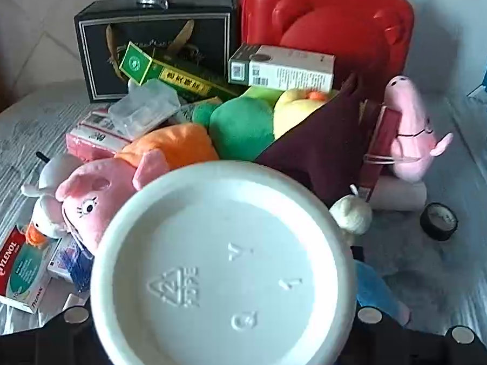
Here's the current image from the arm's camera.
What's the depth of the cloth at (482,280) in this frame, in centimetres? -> Estimated at 31.0 cm.
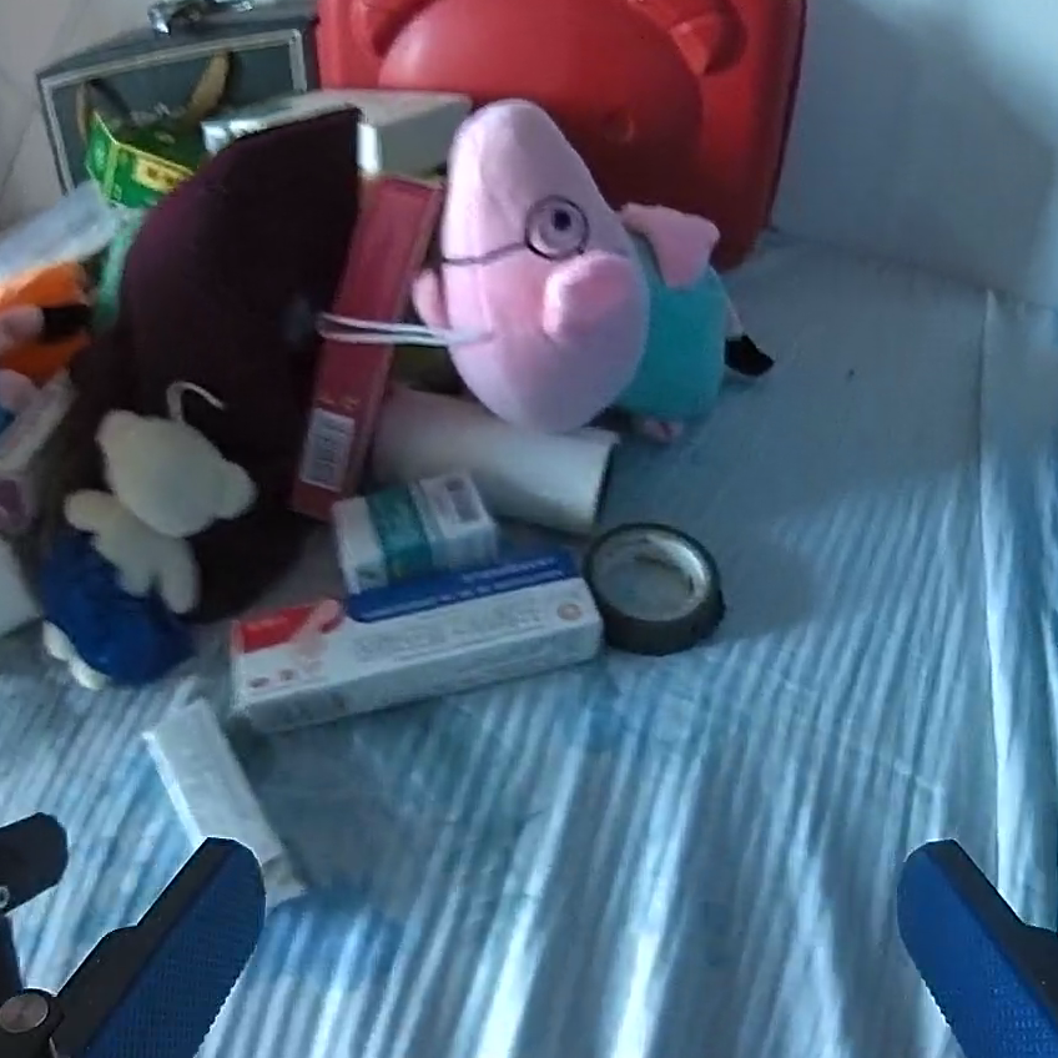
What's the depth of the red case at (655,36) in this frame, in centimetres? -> Estimated at 32.3 cm.
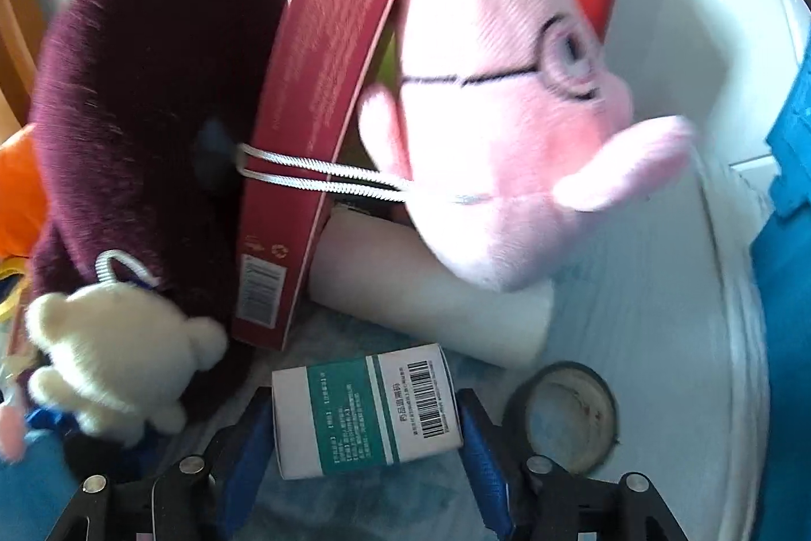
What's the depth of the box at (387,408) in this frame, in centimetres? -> Estimated at 10.5 cm.
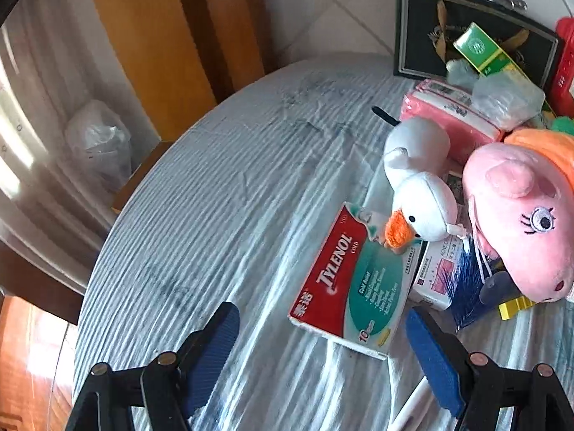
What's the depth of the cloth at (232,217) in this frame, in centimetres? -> Estimated at 24.0 cm.
